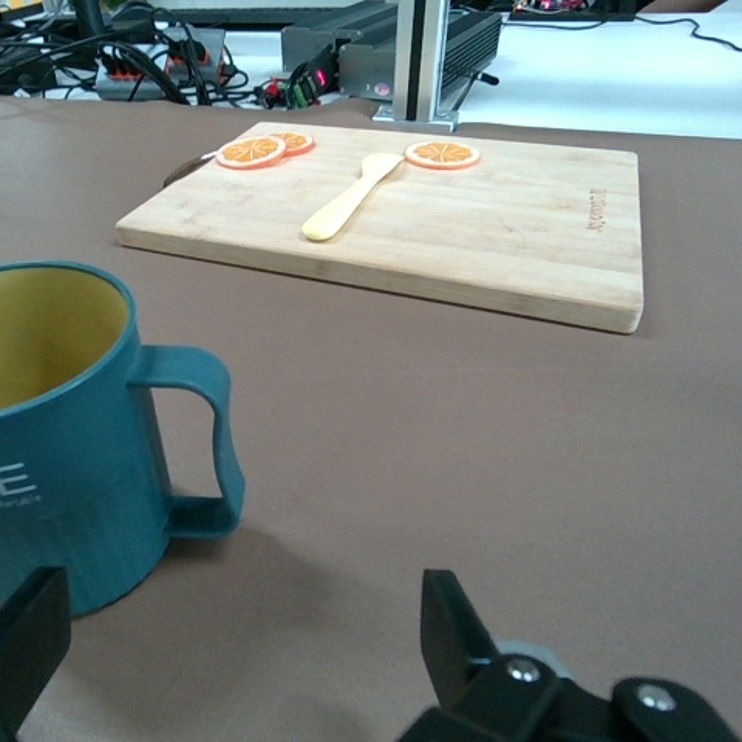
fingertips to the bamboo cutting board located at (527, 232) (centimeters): 30.8
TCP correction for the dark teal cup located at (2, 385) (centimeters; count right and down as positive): [-9.4, -5.4]
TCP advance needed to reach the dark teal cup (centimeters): 6.3
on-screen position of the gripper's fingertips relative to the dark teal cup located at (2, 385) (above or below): below
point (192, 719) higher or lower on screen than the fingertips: lower
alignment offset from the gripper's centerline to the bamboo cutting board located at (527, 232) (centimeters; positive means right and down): [16.4, -13.4]
